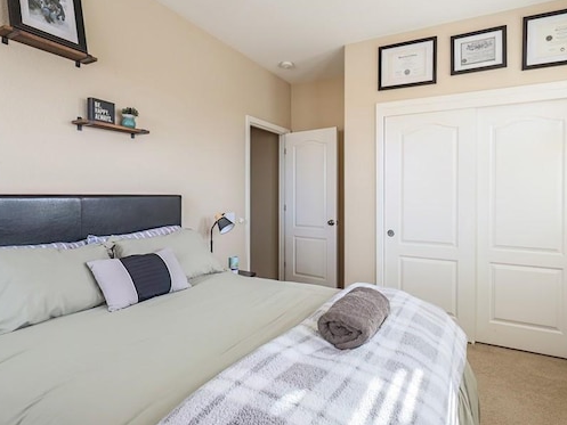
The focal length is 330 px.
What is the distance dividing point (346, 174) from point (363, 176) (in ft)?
0.57

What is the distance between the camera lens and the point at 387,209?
3.00 meters

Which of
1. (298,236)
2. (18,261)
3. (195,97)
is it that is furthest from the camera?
(298,236)

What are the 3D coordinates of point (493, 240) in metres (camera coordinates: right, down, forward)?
(1.73, 0.23, 2.58)

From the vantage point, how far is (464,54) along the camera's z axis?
2.60 m

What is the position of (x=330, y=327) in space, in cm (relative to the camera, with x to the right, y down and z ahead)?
(18, 42, 121)

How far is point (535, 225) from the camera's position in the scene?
7.93 feet

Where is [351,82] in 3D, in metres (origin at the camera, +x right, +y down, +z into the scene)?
(0.67, -1.26, 3.13)

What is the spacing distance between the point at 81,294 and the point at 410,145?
2.61 meters

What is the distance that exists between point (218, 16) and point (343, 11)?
103 cm

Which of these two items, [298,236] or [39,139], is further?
[298,236]

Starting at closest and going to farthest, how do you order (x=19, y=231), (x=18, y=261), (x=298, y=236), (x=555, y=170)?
(x=18, y=261) → (x=19, y=231) → (x=555, y=170) → (x=298, y=236)

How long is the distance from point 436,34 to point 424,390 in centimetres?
287

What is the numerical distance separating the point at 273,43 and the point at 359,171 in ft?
4.89

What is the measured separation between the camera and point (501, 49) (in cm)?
246

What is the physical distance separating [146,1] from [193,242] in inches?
71.7

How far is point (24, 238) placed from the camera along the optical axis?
1.83 metres

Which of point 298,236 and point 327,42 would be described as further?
point 298,236

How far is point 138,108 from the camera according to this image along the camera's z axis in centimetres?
250

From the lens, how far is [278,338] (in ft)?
3.90

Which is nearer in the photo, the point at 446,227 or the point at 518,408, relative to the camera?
the point at 518,408

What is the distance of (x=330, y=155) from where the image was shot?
3706 millimetres

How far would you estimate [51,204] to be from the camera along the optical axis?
6.35 ft
